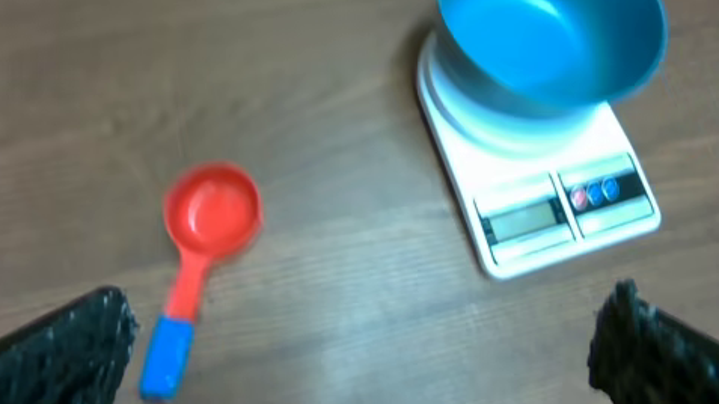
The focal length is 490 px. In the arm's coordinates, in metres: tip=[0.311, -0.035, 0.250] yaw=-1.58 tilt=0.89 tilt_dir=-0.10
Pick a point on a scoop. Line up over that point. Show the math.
Scoop: at (213, 202)
Going straight down, the gripper lands at: (325, 350)
Error right in the image ~ -0.083 m
Error up in the image ~ 0.096 m
Image right, in the arm's axes = (cos(yaw), sin(yaw)) = (cos(-1.58), sin(-1.58)) = (-0.009, -1.000)
Image up, in the arm's axes = (-sin(yaw), cos(yaw)) = (1.000, -0.009)
Move = error right * image right + error up * image up = -0.083 * (-0.009, -1.000) + 0.096 * (1.000, -0.009) = (0.097, 0.082) m
New position = tip + move = (0.311, -0.035) + (0.097, 0.082) = (0.408, 0.047) m
Distance to move = sqrt(0.097**2 + 0.082**2) = 0.127 m
Lined up to begin with (within 0.02 m)? 0.127 >= 0.02, so no
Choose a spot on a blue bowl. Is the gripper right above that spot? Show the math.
Blue bowl: at (552, 6)
Going straight down, the gripper lands at: (325, 350)
Error right in the image ~ 0.178 m
Error up in the image ~ 0.268 m
Image right, in the arm's axes = (cos(yaw), sin(yaw)) = (cos(-1.58), sin(-1.58)) = (-0.009, -1.000)
Image up, in the arm's axes = (-sin(yaw), cos(yaw)) = (1.000, -0.009)
Move = error right * image right + error up * image up = 0.178 * (-0.009, -1.000) + 0.268 * (1.000, -0.009) = (0.266, -0.180) m
New position = tip + move = (0.311, -0.035) + (0.266, -0.180) = (0.577, -0.215) m
Distance to move = sqrt(0.266**2 + (-0.180)**2) = 0.321 m
Lined up (within 0.02 m)? 0.321 >= 0.02, so no
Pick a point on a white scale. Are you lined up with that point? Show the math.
White scale: at (555, 198)
Going straight down, the gripper lands at: (325, 350)
Error right in the image ~ 0.169 m
Error up in the image ~ 0.108 m
Image right, in the arm's axes = (cos(yaw), sin(yaw)) = (cos(-1.58), sin(-1.58)) = (-0.009, -1.000)
Image up, in the arm's axes = (-sin(yaw), cos(yaw)) = (1.000, -0.009)
Move = error right * image right + error up * image up = 0.169 * (-0.009, -1.000) + 0.108 * (1.000, -0.009) = (0.106, -0.170) m
New position = tip + move = (0.311, -0.035) + (0.106, -0.170) = (0.417, -0.205) m
Distance to move = sqrt(0.106**2 + (-0.170)**2) = 0.200 m
Lined up (within 0.02 m)? 0.200 >= 0.02, so no
